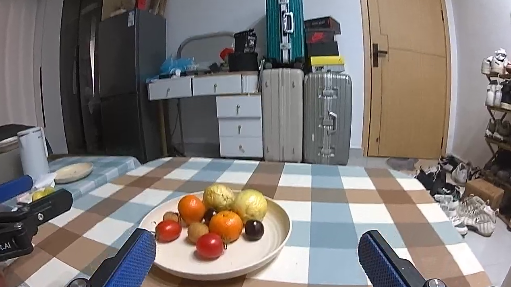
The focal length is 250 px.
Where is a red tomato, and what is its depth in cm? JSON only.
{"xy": [210, 247], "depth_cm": 26.2}
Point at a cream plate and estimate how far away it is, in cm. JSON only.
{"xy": [244, 255], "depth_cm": 27.7}
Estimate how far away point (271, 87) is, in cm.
172.8
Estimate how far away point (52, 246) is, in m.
0.262
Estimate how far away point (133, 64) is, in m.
1.829
